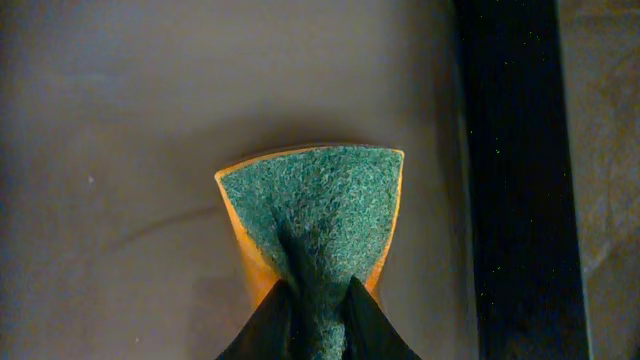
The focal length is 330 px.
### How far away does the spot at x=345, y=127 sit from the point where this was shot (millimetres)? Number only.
120

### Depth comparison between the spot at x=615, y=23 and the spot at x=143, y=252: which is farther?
spot at x=615, y=23

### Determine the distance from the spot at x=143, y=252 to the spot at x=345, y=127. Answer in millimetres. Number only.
83

